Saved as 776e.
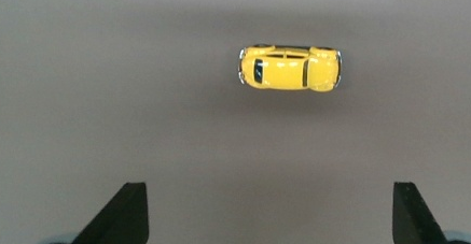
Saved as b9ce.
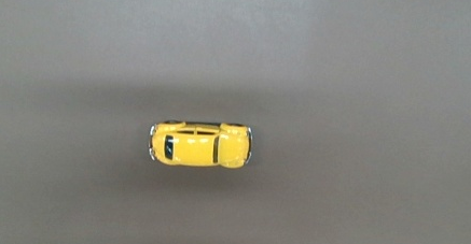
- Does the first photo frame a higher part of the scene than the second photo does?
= no
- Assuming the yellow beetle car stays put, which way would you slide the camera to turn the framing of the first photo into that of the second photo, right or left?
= right
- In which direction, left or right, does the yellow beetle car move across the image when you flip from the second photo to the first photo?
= right
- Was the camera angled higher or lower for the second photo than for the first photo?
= higher
